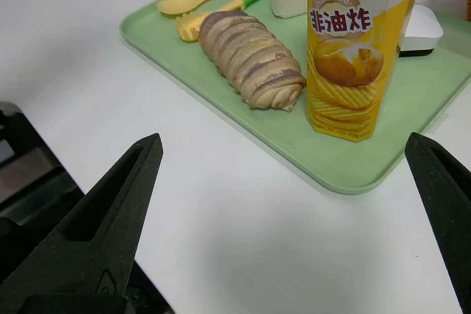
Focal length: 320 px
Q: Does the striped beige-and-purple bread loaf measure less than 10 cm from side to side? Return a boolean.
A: True
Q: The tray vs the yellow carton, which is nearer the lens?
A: The yellow carton
